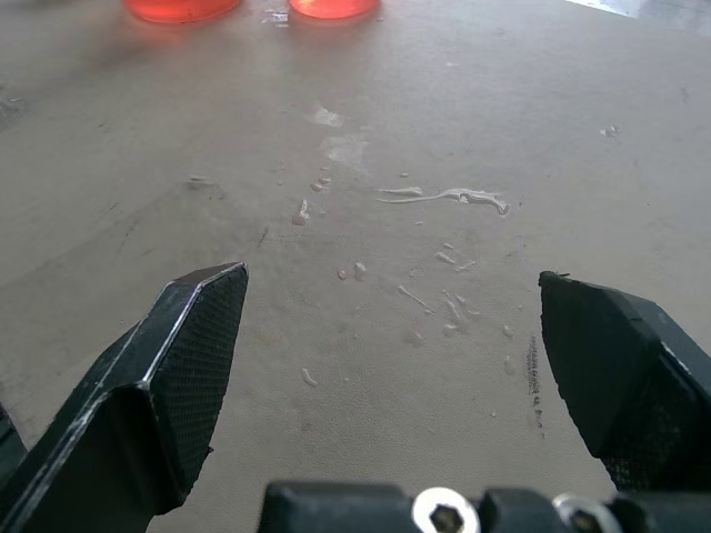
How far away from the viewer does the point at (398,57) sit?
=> 25.5 centimetres
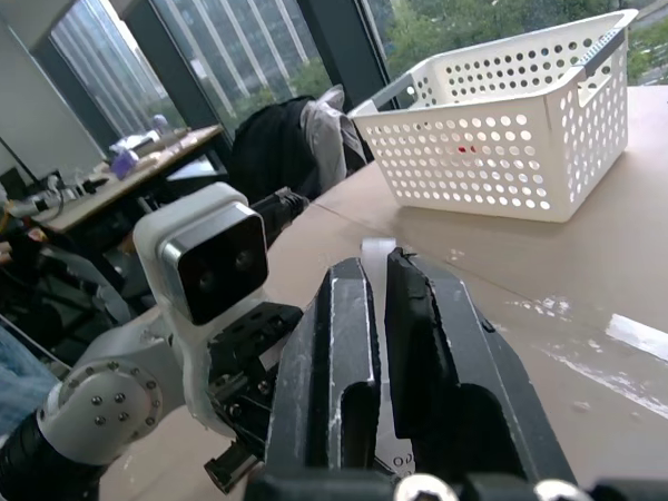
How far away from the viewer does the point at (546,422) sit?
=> 6.1 centimetres
